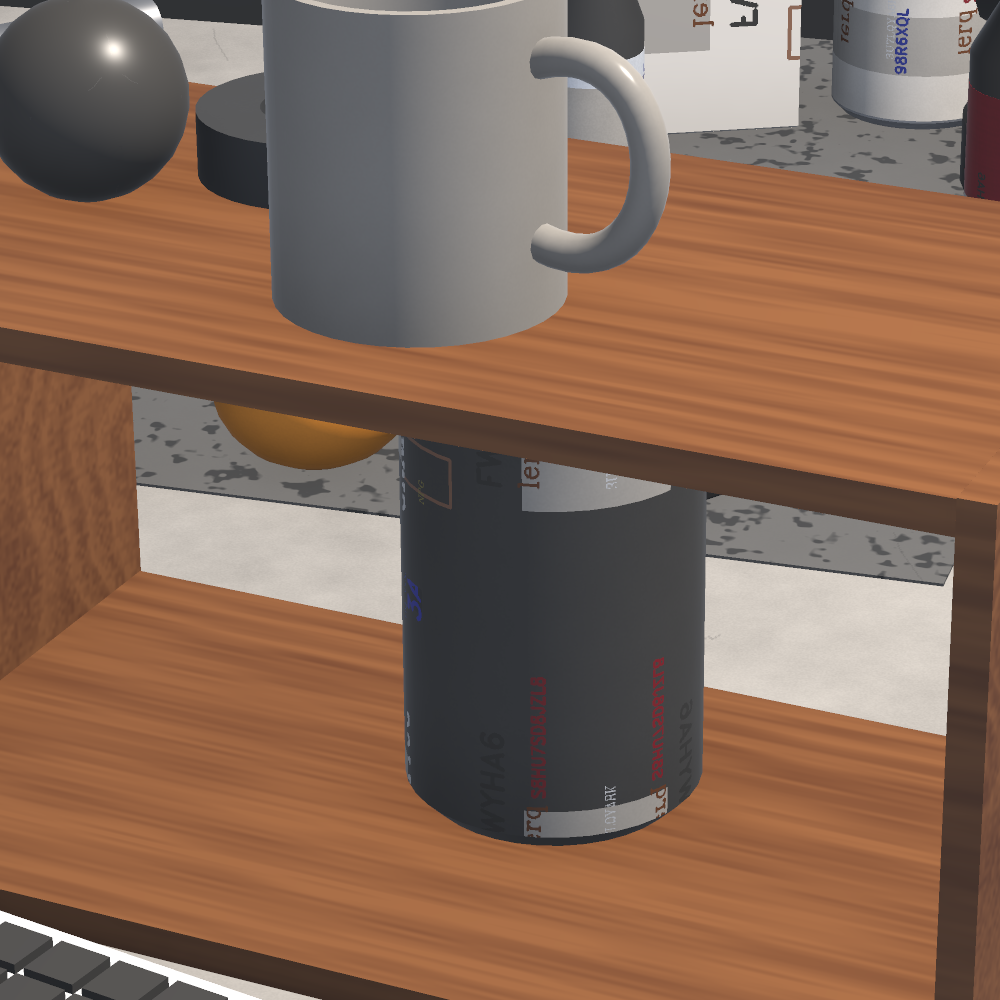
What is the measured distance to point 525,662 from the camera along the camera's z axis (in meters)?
1.05

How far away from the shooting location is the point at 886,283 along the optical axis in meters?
1.01

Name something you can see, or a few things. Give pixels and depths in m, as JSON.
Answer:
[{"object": "ball", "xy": [89, 98], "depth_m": 1.039}]

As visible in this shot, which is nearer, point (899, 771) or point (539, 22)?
point (539, 22)

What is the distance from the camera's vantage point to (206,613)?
1.22m

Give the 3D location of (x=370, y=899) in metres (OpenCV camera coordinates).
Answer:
(-0.035, 0.108, 1.059)

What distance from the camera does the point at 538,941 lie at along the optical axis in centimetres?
103.8

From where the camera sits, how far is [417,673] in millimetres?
1082

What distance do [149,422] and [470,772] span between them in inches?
13.39

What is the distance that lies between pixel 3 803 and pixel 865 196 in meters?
0.30

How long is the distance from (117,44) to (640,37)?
51.5 cm

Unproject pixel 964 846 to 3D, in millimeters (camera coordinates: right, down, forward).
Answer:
(110, 82, 925)

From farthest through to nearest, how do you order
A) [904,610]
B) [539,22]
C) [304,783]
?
[904,610] → [304,783] → [539,22]

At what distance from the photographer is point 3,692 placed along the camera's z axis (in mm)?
1172

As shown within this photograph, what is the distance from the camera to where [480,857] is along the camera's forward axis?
107.9 centimetres

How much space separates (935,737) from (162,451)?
33.7 centimetres

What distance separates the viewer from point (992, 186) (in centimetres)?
147.6

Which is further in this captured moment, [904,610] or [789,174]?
[904,610]
